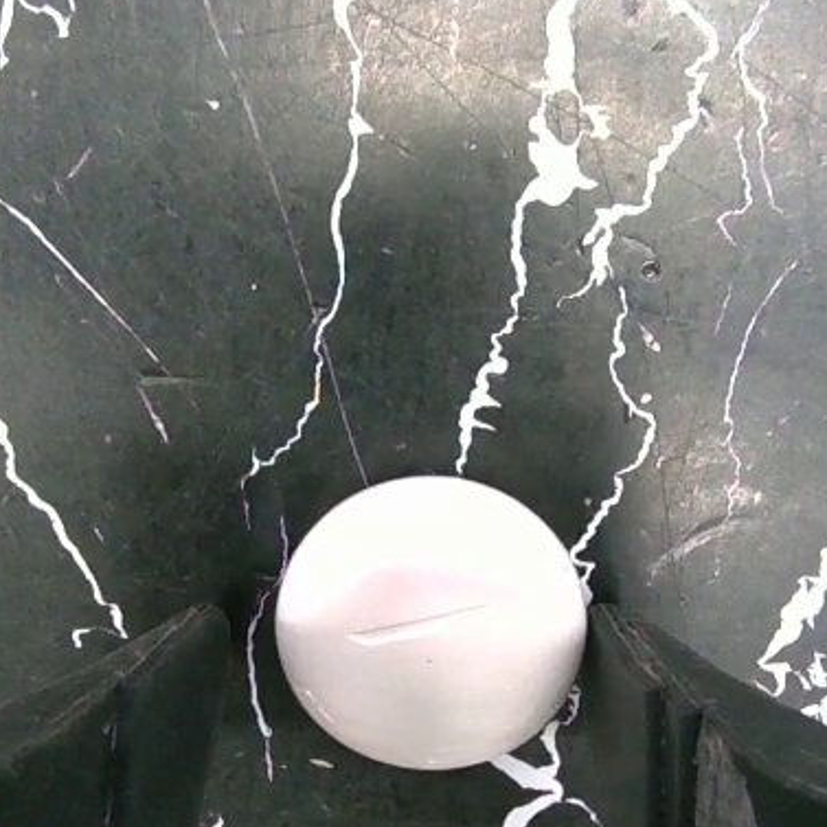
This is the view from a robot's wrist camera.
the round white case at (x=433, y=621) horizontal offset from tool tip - right by 0.2 inches
